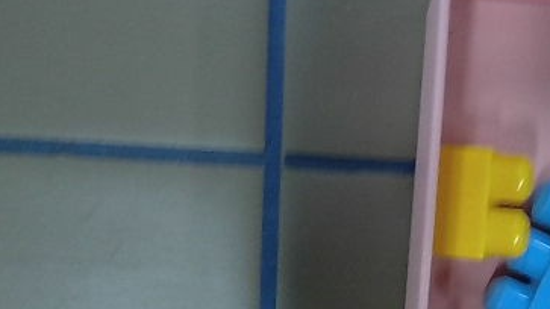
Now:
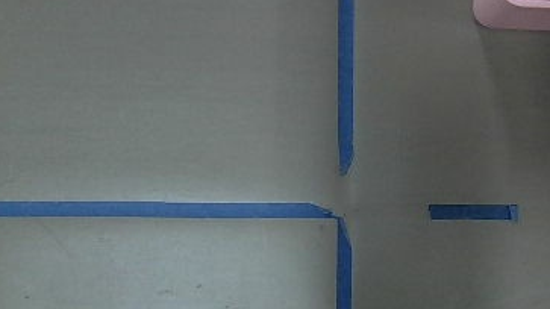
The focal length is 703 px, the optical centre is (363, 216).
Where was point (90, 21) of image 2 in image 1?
out of view
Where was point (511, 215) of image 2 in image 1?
out of view
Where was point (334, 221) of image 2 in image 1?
out of view
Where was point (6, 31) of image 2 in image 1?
out of view
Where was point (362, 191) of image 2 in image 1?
out of view
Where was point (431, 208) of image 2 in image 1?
out of view
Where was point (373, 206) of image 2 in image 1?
out of view
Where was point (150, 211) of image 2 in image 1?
out of view
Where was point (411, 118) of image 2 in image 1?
out of view
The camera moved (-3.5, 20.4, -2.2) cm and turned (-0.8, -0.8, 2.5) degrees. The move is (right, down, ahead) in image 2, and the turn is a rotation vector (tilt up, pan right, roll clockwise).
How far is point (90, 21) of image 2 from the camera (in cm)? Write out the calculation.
Same point in image 1: out of view, so can't triangulate
Estimated depth: about 44.9 cm
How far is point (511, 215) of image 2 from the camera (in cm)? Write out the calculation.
Same point in image 1: out of view, so can't triangulate
Estimated depth: about 47.0 cm
